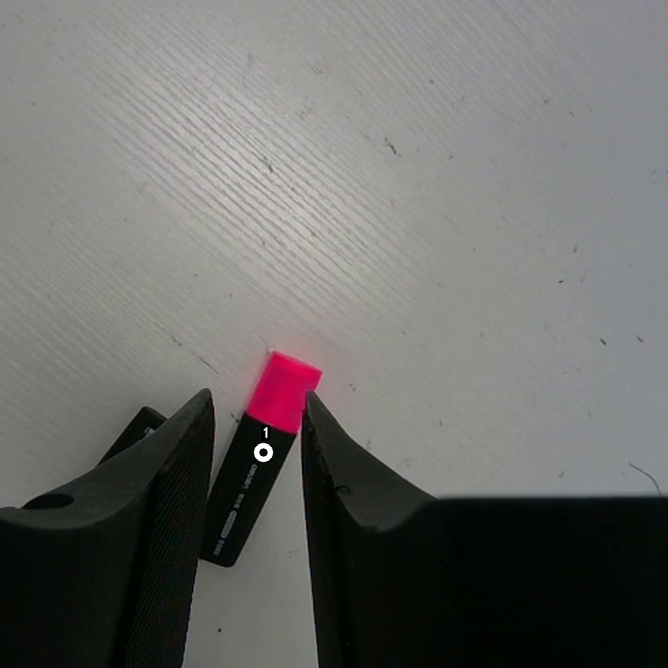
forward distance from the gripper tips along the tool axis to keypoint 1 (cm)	4
